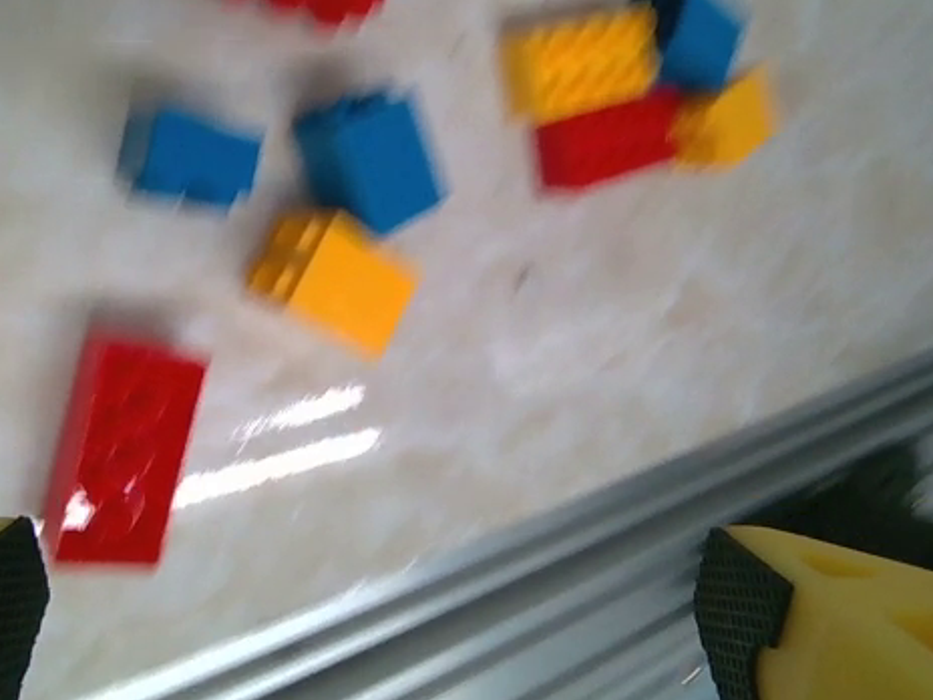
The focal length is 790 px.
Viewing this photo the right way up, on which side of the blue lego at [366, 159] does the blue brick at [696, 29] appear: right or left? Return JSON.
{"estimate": "right"}

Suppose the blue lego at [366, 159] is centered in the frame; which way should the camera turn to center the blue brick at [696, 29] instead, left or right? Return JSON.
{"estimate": "right"}

